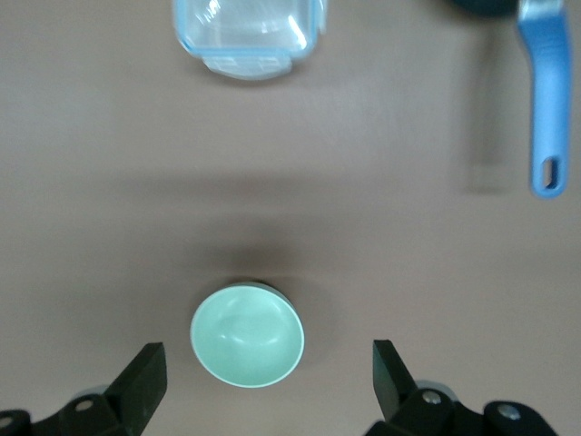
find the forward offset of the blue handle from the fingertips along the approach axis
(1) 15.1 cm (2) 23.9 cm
1
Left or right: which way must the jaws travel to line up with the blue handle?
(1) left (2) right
2
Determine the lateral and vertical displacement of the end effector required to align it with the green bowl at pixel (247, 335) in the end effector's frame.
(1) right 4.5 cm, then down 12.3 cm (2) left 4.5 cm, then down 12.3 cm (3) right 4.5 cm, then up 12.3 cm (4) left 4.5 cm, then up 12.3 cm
2
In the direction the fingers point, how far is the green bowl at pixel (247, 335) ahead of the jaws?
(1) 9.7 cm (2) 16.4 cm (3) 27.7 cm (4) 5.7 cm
3
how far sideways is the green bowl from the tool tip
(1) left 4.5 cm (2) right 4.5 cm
1
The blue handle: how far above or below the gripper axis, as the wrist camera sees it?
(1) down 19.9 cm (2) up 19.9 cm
2
